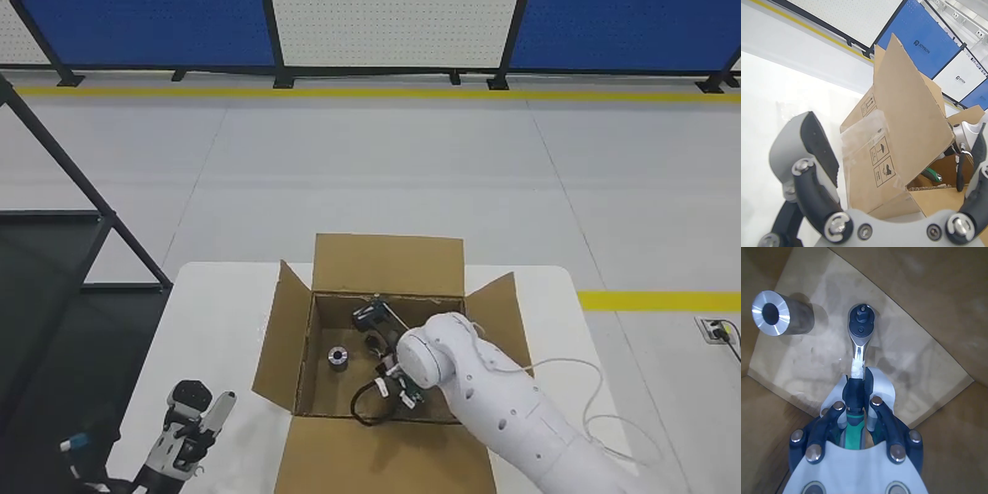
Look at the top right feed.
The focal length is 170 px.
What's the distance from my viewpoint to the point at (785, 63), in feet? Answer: 4.8ft.
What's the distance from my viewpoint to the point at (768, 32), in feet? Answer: 5.2ft.
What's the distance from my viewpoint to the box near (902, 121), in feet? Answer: 0.7ft.
